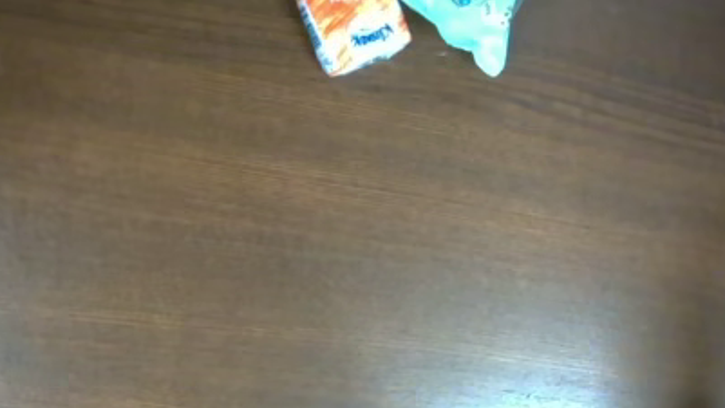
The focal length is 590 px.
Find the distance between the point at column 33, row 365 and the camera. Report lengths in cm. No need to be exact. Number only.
34
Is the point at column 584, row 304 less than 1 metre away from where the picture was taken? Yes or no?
yes
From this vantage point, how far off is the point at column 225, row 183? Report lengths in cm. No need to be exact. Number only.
37
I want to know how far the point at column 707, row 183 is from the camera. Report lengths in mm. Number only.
458
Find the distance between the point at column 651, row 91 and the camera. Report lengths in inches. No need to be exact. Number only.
17
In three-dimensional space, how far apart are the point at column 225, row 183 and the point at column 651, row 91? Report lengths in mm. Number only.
306
